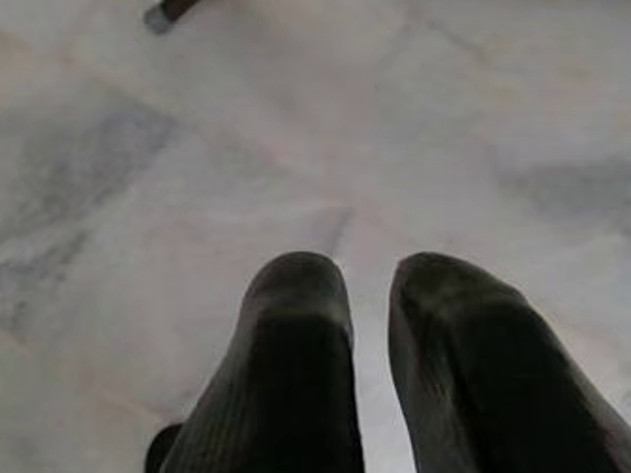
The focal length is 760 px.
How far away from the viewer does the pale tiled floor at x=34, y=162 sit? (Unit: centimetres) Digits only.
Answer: 70.0
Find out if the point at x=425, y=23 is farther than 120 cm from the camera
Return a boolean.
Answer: false
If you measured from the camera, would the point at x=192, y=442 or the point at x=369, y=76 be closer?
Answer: point at x=192, y=442
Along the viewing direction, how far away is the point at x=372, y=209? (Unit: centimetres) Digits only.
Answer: 69.4
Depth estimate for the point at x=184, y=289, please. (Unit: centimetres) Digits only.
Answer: 67.6
